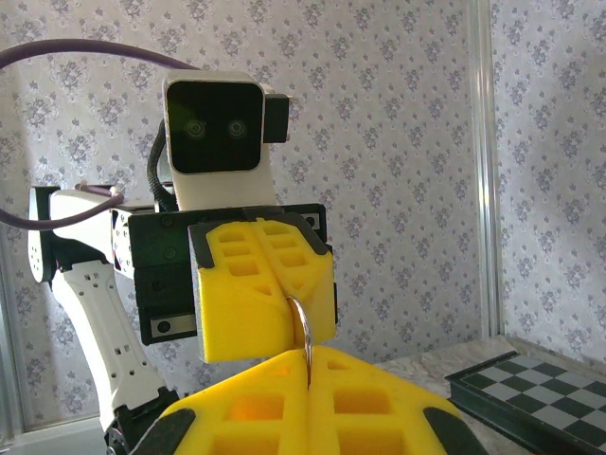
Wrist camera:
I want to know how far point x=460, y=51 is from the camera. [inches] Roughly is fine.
34 in

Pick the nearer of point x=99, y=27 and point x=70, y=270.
point x=70, y=270

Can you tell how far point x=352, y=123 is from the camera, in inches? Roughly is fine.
32 in

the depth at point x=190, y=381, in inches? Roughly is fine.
29 in

